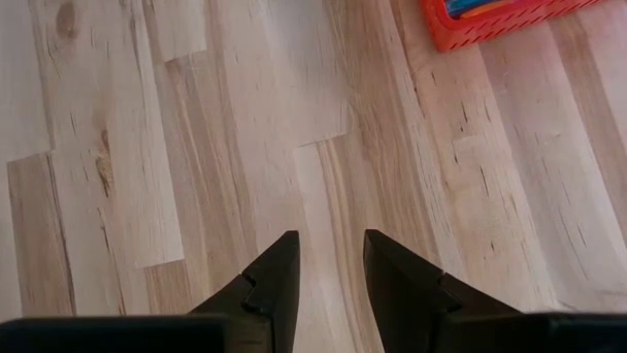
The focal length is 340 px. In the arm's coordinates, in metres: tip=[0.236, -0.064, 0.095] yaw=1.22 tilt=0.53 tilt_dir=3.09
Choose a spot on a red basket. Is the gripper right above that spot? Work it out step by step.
Red basket: at (456, 32)
Going straight down, the gripper lands at: (349, 241)
Offset right in the image ~ 0.062 m
Offset up in the image ~ 0.114 m
Image right, in the arm's axes = (cos(yaw), sin(yaw)) = (cos(1.22), sin(1.22)) = (0.344, 0.939)
Image up, in the arm's axes = (-sin(yaw), cos(yaw)) = (-0.939, 0.344)
Move = offset right * image right + offset up * image up = 0.062 * (0.344, 0.939) + 0.114 * (-0.939, 0.344) = (-0.086, 0.097) m
New position = tip + move = (0.236, -0.064) + (-0.086, 0.097) = (0.150, 0.033) m
Length of the move = sqrt((-0.086)**2 + 0.097**2) = 0.130 m
Lined up (within 0.02 m)? 0.130 >= 0.02, so no
